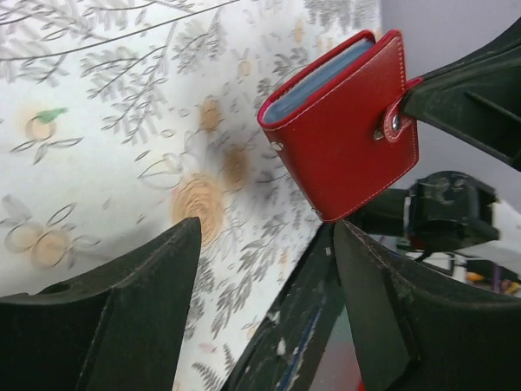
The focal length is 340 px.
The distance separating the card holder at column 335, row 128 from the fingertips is 63 millimetres.
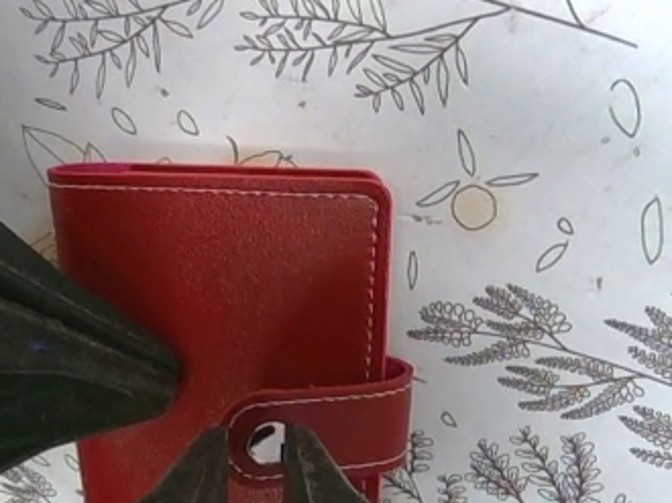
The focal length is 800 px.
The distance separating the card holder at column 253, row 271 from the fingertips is 38 millimetres.
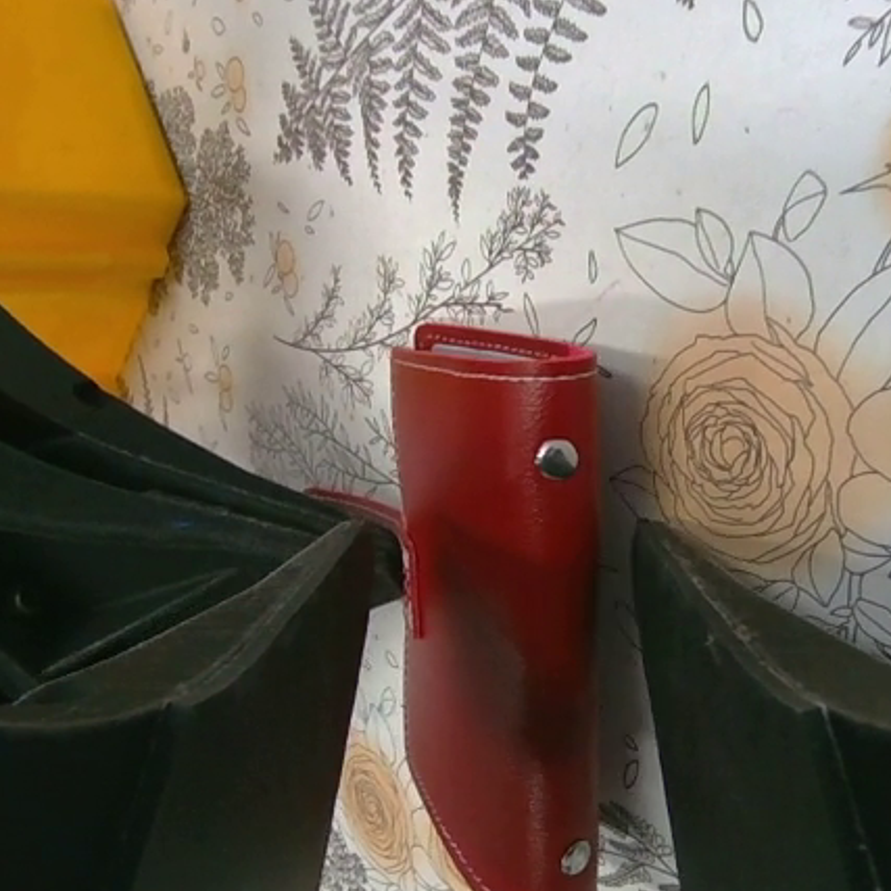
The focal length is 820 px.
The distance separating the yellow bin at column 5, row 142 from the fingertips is 205 millimetres.
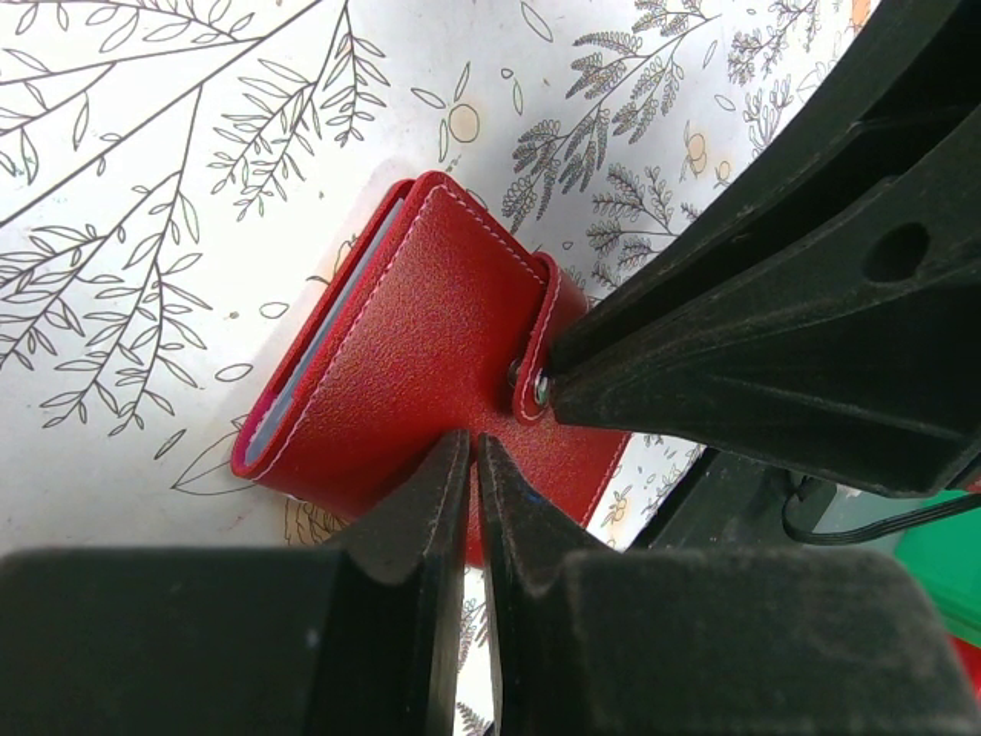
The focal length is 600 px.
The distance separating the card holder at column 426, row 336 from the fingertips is 30 millimetres.
